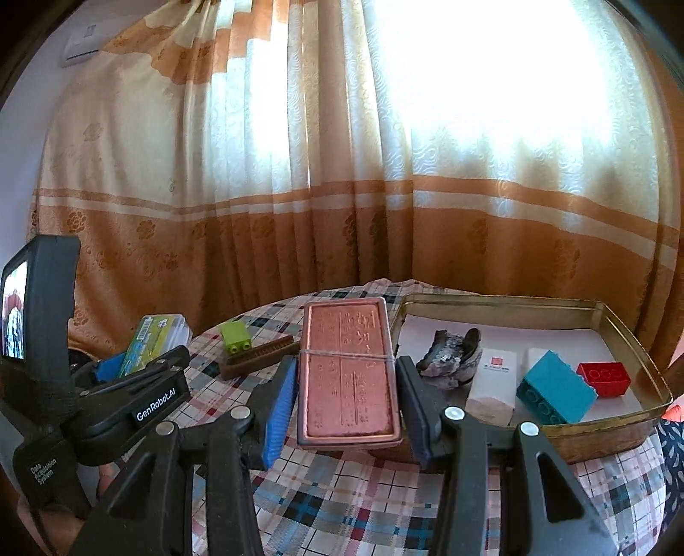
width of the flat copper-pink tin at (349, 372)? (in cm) 4.2 centimeters.
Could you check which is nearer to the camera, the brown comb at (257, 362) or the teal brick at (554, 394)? The teal brick.
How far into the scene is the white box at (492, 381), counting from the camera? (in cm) 18.7 centimeters.
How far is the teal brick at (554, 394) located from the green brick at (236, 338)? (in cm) 32.1 centimeters.
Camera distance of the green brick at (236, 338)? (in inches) 11.3 inches.
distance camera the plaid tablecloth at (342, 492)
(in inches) 5.8 inches.
